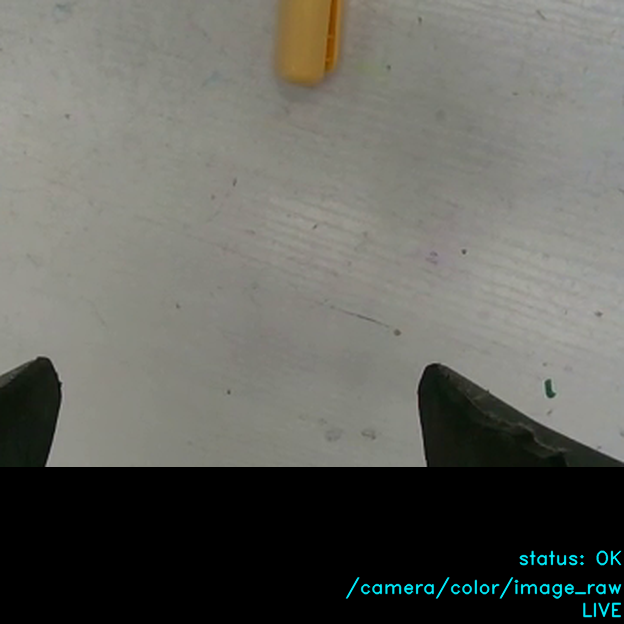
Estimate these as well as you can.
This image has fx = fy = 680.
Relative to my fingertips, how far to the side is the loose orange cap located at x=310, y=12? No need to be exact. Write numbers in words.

two centimetres right

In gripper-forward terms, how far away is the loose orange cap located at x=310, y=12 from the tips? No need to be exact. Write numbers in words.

twelve centimetres

